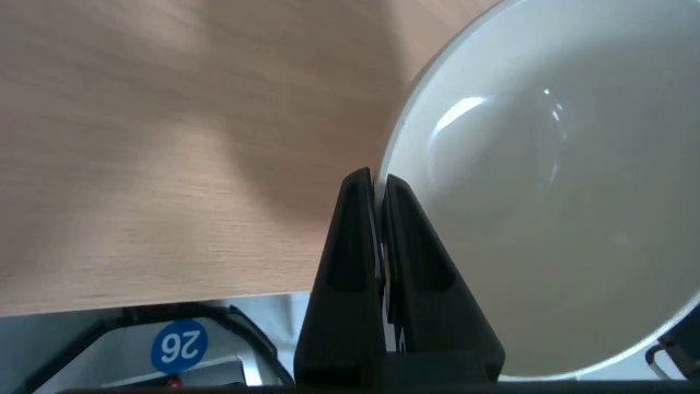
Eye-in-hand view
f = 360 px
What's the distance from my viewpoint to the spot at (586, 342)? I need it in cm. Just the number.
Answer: 14.2
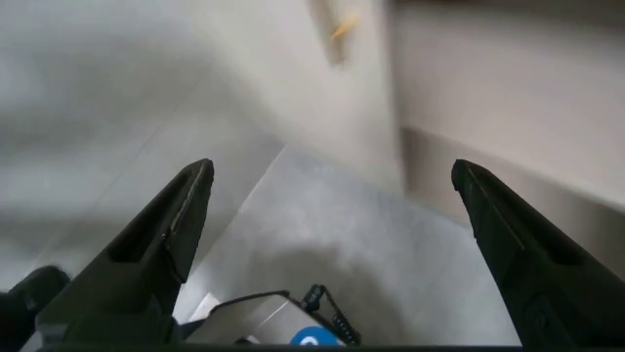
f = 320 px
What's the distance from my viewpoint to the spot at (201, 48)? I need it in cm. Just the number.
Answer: 61.9
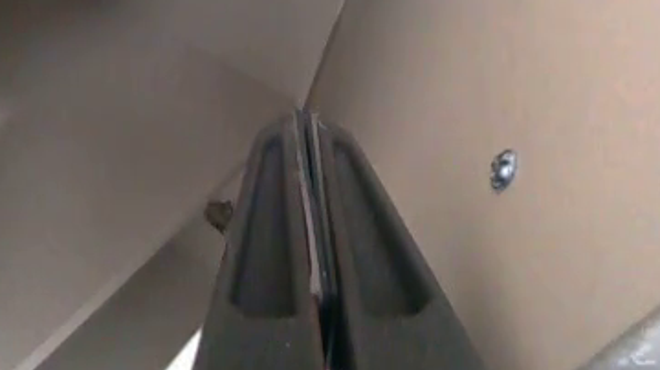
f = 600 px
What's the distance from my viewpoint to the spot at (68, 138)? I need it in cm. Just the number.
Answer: 41.0
